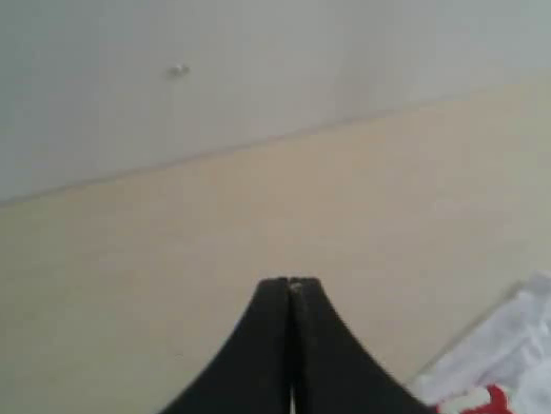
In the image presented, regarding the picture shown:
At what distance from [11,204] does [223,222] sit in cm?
23.4

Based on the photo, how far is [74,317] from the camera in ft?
1.614

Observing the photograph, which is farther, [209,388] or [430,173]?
[430,173]

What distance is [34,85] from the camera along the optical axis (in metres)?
0.482

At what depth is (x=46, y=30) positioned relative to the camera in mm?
444

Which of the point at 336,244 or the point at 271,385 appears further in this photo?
the point at 336,244

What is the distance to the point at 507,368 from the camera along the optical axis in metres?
0.461

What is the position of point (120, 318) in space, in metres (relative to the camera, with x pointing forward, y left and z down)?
(0.492, 0.143, 0.103)

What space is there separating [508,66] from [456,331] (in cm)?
41.3

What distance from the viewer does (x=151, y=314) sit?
1.626 feet

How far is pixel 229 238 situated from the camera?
55.3cm

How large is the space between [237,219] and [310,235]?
81 millimetres

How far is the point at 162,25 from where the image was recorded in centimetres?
48.0

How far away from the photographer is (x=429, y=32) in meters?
0.608

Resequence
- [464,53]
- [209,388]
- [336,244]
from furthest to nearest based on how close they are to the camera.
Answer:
[464,53]
[336,244]
[209,388]

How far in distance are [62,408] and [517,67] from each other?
0.690 metres

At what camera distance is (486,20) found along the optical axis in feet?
2.057

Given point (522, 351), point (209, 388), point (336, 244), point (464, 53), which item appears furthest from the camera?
point (464, 53)

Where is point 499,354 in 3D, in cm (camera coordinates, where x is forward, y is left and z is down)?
(46.9, -19.9, 13.0)

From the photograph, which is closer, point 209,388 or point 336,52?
point 209,388

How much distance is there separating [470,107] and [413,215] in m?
0.222

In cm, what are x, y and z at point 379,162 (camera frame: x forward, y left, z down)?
(63.2, -12.8, -5.4)

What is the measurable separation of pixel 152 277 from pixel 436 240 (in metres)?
0.299
